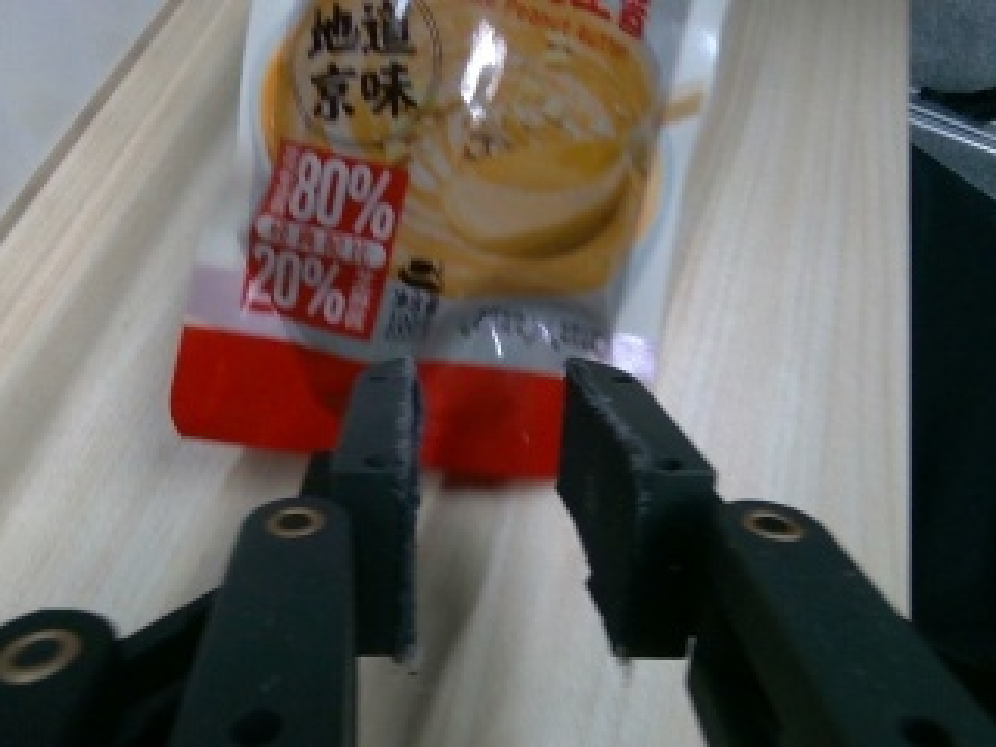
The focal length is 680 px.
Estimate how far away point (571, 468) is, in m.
0.098
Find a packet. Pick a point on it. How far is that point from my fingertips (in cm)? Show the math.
Where the fingertips would meet: at (490, 418), depth ≈ 11.4 cm
Packet: at (468, 132), depth ≈ 12.3 cm
Ahead = object depth - fingertip depth = 12.3 - 11.4 = 0.9 cm
Right of the fingertips ≈ -0.3 cm
Down from the fingertips ≈ -5.2 cm
Total distance = √(ahead² + right² + down²) = √(0.9² + (-0.3)² + (-5.2)²) = 5.3 cm
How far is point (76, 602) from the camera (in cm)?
11.8
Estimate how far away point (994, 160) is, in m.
1.161
